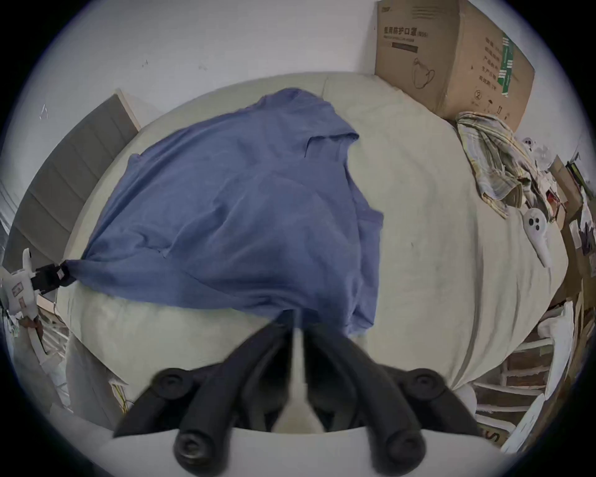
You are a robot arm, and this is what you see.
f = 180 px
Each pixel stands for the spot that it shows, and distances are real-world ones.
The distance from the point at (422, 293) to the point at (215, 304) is 20.1 cm.
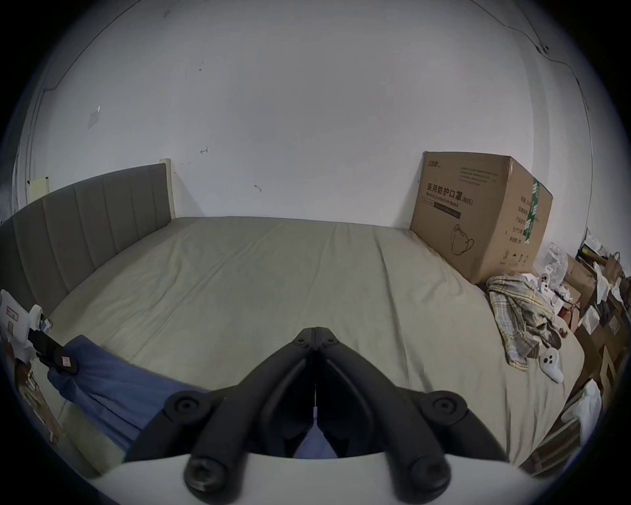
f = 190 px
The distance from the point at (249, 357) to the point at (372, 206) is 96.5 cm.
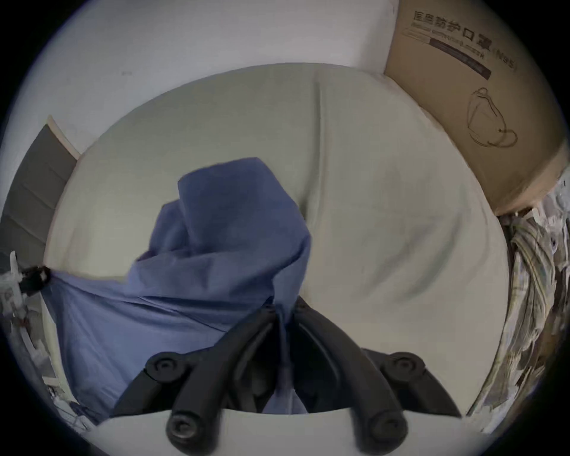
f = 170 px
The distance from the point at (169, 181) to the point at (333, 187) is 20.6 cm.
